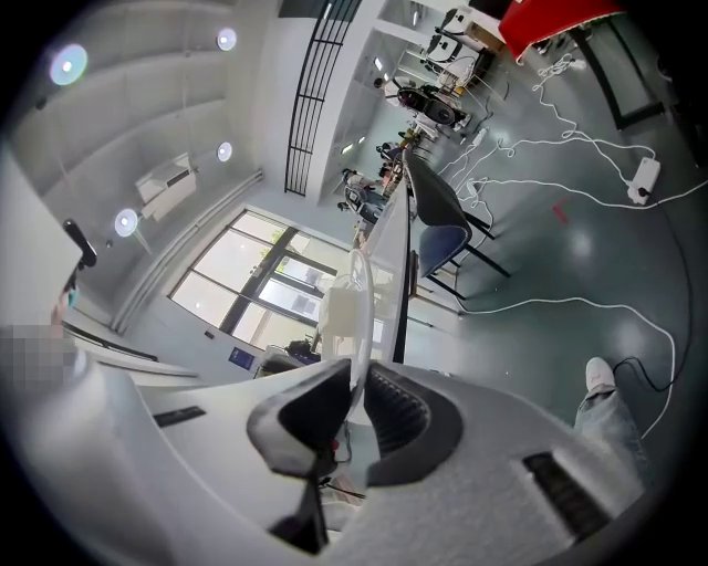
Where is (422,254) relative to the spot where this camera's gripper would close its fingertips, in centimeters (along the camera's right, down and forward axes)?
(44.0, -21.5, 94.2)

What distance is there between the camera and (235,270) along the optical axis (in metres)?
3.86

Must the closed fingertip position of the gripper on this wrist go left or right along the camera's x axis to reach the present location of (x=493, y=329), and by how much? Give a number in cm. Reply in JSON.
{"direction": "right", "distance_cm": 78.5}

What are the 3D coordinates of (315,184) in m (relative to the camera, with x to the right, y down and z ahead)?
(-1.303, -3.102, 4.932)

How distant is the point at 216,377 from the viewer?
2.43 meters

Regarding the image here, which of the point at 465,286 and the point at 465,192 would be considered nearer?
the point at 465,286

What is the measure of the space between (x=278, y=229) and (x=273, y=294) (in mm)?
2238

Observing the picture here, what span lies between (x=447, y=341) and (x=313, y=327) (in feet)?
11.11

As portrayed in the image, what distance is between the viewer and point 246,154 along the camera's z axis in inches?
166.66

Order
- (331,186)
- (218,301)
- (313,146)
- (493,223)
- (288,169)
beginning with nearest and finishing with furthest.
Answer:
(493,223) < (218,301) < (313,146) < (288,169) < (331,186)

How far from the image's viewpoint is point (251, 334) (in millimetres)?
3361

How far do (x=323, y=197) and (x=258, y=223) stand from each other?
2.48m

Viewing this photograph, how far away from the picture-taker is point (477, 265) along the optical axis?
107.9 cm

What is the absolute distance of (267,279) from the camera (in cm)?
409.7

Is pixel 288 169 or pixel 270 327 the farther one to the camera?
pixel 288 169

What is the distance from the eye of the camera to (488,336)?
2.580ft

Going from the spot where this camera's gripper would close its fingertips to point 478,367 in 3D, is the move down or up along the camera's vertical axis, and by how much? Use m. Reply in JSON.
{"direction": "down", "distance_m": 0.445}

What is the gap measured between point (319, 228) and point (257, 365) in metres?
4.05

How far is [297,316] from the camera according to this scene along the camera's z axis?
391.7 cm

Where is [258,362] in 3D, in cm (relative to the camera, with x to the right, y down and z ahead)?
(-195.0, 165.2, 287.1)

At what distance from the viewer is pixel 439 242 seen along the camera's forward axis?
2.858 ft

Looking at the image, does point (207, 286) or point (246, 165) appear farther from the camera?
point (246, 165)

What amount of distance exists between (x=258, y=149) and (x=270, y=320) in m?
5.32

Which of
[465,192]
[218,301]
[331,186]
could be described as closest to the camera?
[465,192]

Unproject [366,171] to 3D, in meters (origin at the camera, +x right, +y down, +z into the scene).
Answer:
(0.453, -4.559, 6.369)

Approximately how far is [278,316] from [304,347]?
3.851 ft

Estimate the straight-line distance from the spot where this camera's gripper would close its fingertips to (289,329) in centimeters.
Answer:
409.9
